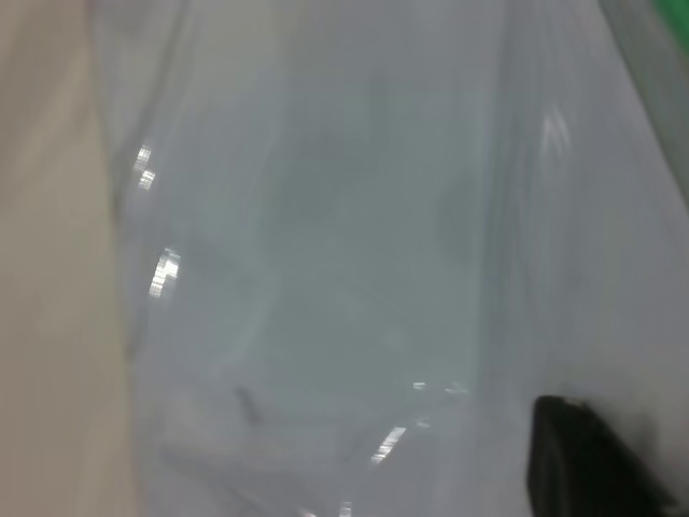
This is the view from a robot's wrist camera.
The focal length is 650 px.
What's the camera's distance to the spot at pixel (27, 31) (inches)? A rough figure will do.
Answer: Depth: 16in.
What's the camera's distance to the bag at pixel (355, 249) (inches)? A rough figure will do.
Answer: Depth: 8in.
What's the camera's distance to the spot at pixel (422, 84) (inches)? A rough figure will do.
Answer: Depth: 8in.
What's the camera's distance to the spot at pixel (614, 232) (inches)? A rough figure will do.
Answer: Depth: 6in.
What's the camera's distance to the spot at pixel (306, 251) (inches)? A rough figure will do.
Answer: Depth: 9in.
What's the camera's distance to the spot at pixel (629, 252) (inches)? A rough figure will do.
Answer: Depth: 6in.
